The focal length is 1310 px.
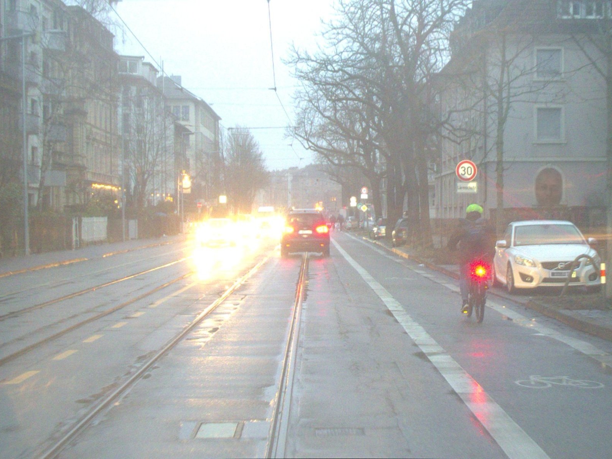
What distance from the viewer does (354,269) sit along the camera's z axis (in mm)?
37093

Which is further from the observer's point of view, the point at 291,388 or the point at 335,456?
the point at 291,388

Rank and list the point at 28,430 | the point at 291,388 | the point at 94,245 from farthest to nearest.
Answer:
the point at 94,245, the point at 291,388, the point at 28,430

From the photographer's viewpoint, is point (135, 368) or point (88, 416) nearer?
point (88, 416)

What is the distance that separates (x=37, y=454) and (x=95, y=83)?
6042cm

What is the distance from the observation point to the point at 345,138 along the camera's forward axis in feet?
122

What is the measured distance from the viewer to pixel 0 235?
4616 centimetres

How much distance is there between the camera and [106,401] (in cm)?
1145

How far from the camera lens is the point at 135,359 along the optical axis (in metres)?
15.0

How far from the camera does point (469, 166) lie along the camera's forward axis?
3690 cm

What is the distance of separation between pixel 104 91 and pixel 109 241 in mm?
8157

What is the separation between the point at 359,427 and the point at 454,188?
27265 millimetres

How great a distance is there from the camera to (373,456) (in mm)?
8630

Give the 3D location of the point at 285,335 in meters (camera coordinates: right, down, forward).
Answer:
(-0.27, 1.41, 17.62)

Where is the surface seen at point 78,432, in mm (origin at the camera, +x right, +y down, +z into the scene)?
(-1711, 1513, 9881)

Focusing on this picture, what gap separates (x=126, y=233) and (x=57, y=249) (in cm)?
2077

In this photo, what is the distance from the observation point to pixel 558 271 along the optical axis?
24.8m

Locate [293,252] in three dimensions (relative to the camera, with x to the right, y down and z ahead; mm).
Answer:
(-444, 855, 48398)

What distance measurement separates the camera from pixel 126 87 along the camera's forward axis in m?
68.0

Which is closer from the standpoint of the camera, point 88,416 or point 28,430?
point 28,430

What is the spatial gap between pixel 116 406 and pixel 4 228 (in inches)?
1444

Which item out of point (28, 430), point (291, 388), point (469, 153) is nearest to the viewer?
point (28, 430)

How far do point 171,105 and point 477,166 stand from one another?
114 feet
